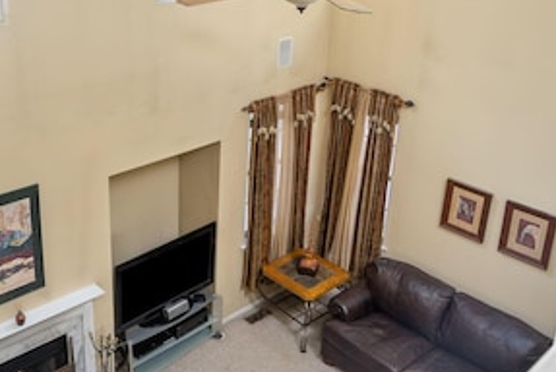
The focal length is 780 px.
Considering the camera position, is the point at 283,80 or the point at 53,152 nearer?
the point at 53,152

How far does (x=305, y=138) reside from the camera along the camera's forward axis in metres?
7.92

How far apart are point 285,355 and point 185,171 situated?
2.11 m

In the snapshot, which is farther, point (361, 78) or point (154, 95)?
point (361, 78)

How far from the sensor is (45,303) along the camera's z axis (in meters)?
6.13

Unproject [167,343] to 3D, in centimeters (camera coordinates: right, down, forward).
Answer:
(-108, 155, 746)

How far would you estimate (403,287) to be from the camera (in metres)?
7.68

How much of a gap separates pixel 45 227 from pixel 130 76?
1363 mm

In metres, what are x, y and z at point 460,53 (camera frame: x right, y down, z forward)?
(1.53, -1.12, 7.12)

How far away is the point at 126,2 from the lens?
5.86m

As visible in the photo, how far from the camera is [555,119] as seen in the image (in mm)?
6714

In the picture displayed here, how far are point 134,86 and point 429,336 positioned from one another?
366 cm

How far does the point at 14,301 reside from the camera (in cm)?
587

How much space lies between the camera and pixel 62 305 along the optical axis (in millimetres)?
6174

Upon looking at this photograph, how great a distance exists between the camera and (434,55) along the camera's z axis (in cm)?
729

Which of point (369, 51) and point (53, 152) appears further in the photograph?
point (369, 51)

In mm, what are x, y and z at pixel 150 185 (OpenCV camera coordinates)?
(-1200, -11, 7216)

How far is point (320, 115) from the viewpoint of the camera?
8152 mm

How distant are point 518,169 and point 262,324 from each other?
2.95 meters

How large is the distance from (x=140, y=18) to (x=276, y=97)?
1.90 metres

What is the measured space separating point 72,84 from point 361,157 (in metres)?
3.33
